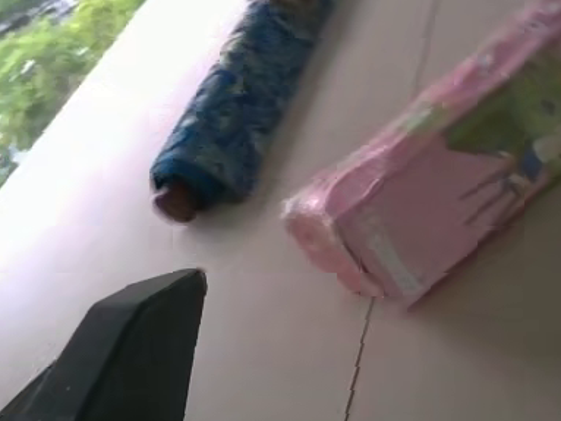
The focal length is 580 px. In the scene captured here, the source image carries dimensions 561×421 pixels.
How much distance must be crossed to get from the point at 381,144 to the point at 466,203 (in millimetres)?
42

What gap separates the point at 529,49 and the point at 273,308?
156mm

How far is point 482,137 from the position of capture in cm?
23.0

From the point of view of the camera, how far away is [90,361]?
6.7 cm

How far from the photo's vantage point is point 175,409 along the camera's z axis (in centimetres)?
8.3

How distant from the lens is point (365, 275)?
233mm

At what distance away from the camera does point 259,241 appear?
1.008ft

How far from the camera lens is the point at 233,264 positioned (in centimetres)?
30.3

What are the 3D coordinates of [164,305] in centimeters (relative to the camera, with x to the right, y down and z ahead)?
(-1.6, 1.3, 8.2)

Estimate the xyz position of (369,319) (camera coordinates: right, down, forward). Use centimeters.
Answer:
(3.7, 4.5, 23.4)

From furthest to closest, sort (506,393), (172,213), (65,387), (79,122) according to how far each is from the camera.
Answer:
(79,122) → (172,213) → (506,393) → (65,387)

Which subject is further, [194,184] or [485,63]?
[194,184]

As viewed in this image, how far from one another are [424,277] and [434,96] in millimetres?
76

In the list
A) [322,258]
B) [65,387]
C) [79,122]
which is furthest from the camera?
[79,122]

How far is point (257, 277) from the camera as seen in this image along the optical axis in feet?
0.934

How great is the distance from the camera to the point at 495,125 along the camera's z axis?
0.230m

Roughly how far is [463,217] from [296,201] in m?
0.069

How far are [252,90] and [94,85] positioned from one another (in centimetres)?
33.9

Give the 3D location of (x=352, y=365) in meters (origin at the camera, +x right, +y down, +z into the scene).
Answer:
(0.028, 0.061, 0.222)

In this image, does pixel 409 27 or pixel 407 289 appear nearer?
pixel 407 289

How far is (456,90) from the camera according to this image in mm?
235

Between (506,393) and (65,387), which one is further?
(506,393)

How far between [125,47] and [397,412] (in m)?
0.611
